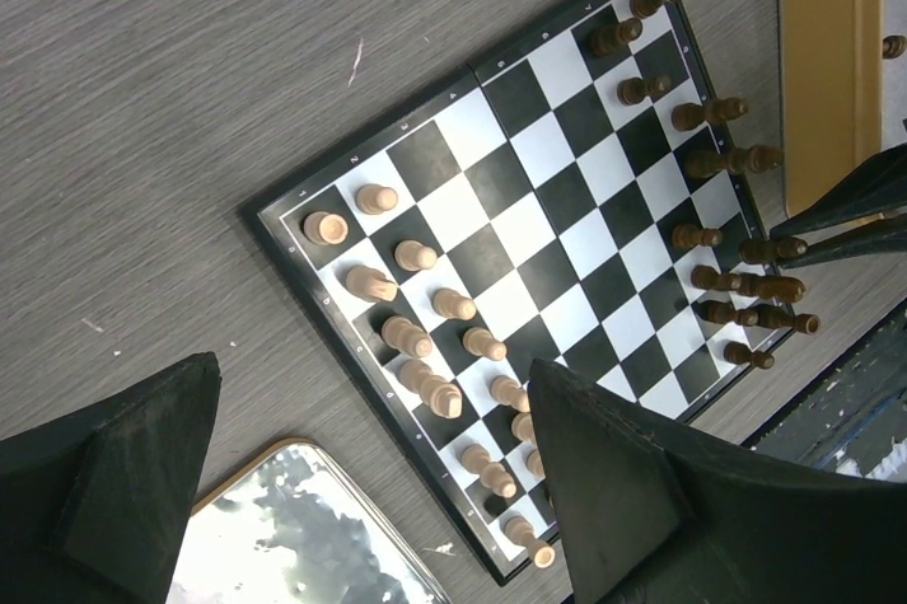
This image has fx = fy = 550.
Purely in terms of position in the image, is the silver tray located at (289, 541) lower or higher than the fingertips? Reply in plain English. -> The silver tray located at (289, 541) is lower in the image.
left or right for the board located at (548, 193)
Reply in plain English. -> From what I can see, right.
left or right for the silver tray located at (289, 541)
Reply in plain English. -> From what I can see, left.
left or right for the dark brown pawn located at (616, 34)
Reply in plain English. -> From what I can see, right.
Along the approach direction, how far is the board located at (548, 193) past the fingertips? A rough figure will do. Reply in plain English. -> The board located at (548, 193) is 0.17 m ahead.
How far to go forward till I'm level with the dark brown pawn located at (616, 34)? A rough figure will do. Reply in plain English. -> Close to 0.21 m.
